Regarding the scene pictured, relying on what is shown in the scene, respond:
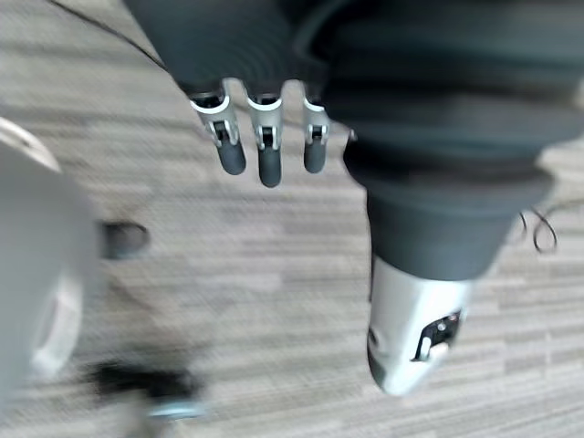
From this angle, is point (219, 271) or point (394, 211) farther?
point (219, 271)

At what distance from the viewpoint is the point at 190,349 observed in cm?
58.4

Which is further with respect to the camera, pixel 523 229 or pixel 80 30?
pixel 523 229

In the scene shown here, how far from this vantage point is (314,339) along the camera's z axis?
66.6 centimetres

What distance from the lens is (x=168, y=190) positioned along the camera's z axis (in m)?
0.562

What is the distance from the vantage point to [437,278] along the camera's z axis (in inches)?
2.76

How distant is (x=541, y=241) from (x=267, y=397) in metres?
0.984

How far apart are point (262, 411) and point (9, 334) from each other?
606 mm

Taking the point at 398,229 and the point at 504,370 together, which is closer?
the point at 398,229

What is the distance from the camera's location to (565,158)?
0.988 m

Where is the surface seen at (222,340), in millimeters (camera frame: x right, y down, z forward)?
(-170, 252, 605)

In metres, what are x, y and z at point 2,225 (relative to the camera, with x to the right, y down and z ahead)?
(-0.169, 0.000, 0.155)

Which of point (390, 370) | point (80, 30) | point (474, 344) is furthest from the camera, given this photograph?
point (474, 344)

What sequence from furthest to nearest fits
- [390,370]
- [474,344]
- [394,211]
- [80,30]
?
[474,344] → [80,30] → [390,370] → [394,211]

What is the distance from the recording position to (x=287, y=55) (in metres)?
0.071

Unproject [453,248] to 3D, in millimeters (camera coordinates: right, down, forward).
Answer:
(36, 5, 65)

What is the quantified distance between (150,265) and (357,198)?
0.492 m

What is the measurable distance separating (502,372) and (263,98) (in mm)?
1083

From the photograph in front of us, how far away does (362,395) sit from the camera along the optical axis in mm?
712

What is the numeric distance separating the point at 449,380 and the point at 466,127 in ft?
3.142

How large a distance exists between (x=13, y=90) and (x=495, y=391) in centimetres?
137.0

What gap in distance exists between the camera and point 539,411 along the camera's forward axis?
884 mm

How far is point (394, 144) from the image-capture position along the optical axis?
60mm
